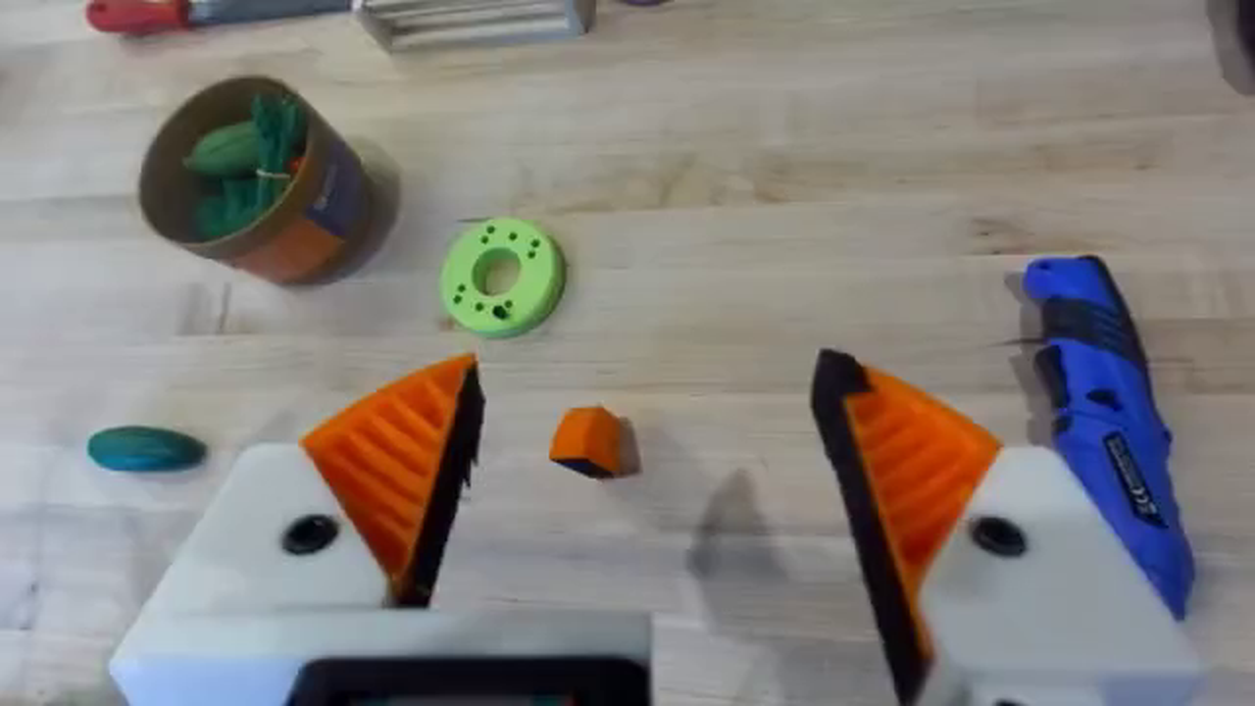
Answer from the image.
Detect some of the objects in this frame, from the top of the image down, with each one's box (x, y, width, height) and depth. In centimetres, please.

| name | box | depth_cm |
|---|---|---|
| green toy vegetable | [184, 122, 79, 54] | 52.6 |
| green toy vegetable | [196, 178, 67, 63] | 52.3 |
| green plastic ring | [439, 218, 126, 119] | 52.3 |
| blue utility knife | [1024, 257, 170, 363] | 37.7 |
| orange block | [549, 406, 77, 74] | 39.2 |
| dark green oval object | [88, 426, 118, 47] | 52.4 |

